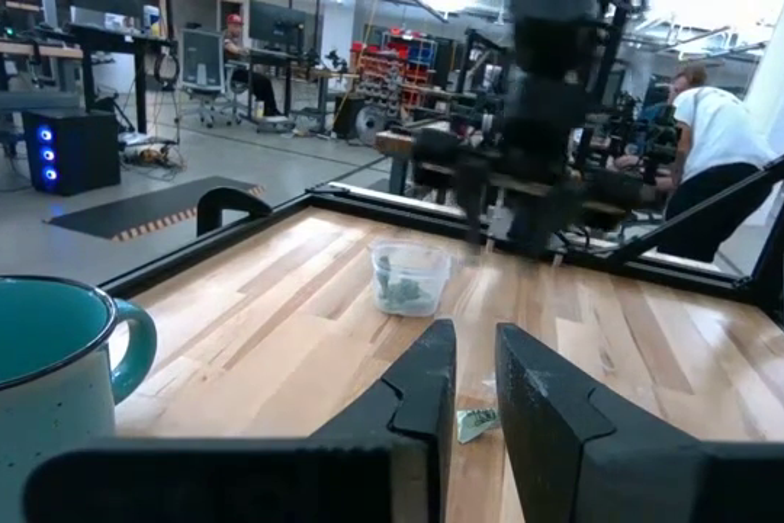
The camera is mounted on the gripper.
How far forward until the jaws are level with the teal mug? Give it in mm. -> 82
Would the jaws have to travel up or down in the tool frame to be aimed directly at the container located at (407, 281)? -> down
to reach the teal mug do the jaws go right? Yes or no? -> No
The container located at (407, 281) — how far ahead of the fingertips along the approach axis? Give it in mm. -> 356
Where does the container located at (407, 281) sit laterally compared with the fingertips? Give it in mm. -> 43 to the left
